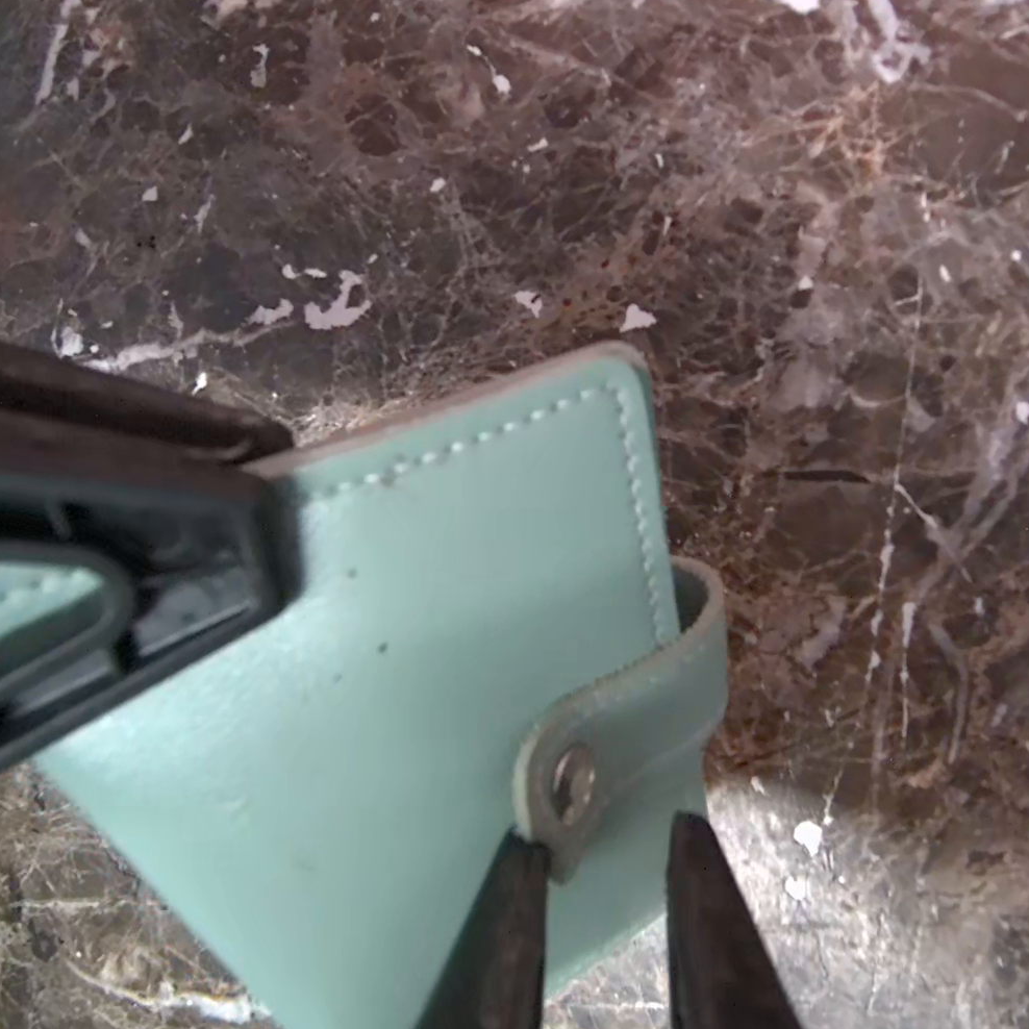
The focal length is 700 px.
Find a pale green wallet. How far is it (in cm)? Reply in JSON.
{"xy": [315, 780], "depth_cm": 7.9}
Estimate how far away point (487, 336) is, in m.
0.177
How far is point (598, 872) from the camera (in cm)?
9.9
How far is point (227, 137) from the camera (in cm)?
20.7
